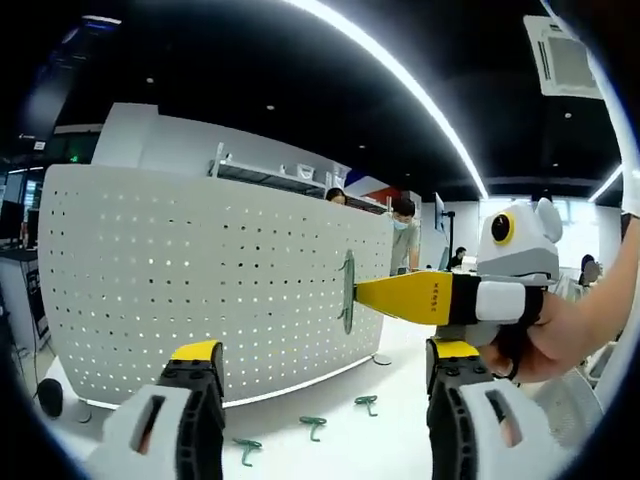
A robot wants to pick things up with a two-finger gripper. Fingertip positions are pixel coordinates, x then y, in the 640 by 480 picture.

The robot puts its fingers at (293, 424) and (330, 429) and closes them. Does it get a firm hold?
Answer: No

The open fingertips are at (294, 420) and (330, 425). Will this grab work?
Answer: Yes

